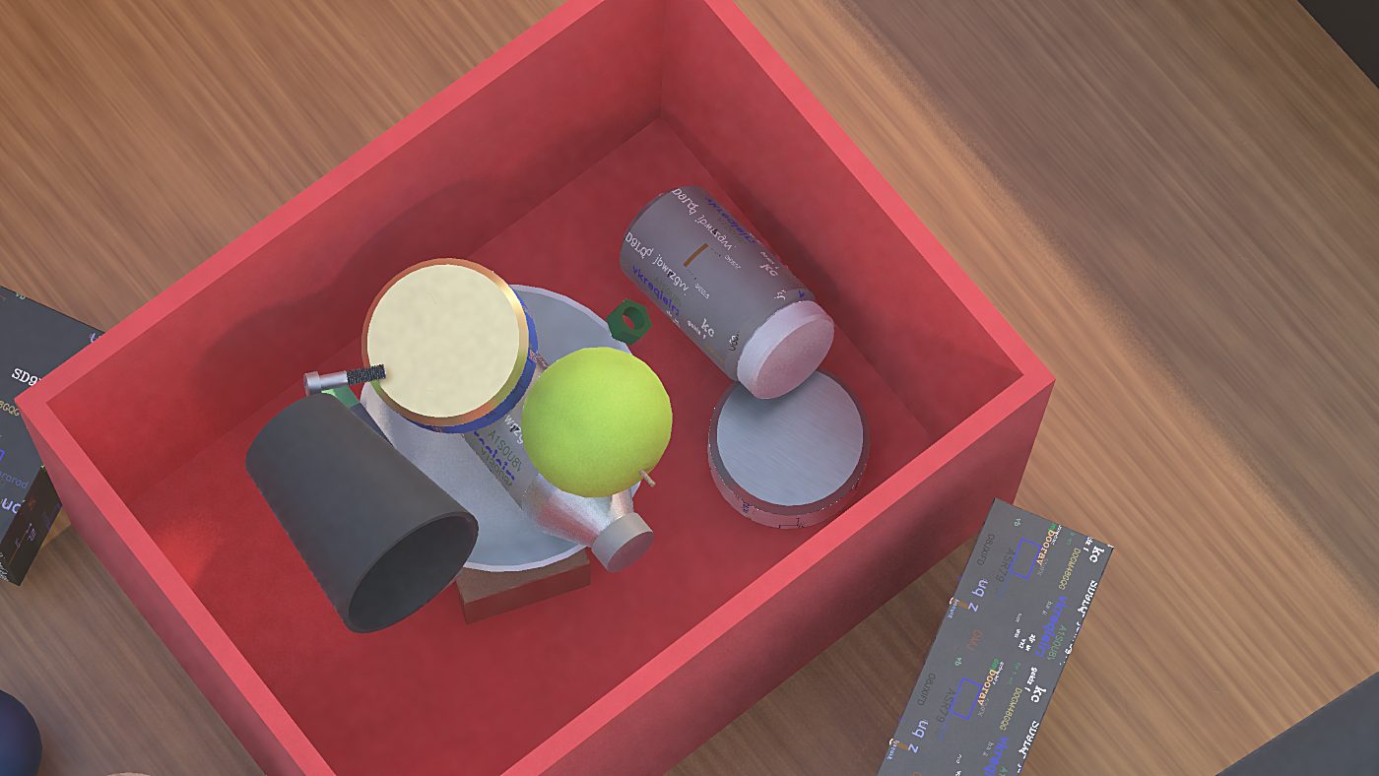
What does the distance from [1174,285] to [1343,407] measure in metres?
0.112

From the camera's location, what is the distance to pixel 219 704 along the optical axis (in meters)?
2.076

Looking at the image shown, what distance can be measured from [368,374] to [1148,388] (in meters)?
0.441

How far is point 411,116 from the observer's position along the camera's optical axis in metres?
1.992

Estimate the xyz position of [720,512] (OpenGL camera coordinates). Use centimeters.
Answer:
(1.6, -6.6, -215.9)

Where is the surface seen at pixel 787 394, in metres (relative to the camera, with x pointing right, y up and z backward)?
(0.052, -0.003, -2.143)

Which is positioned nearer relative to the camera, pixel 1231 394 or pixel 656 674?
pixel 656 674

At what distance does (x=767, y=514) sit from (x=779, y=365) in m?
0.082

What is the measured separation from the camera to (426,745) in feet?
6.948

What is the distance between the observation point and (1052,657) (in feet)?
6.482

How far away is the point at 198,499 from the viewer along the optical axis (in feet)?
7.073

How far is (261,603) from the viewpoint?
7.019ft

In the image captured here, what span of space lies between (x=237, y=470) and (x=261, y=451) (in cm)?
19.4

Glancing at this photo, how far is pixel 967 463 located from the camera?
1982mm

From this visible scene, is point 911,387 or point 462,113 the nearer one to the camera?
point 462,113

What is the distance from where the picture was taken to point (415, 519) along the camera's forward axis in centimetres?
192.9

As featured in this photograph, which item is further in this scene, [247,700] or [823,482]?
[823,482]
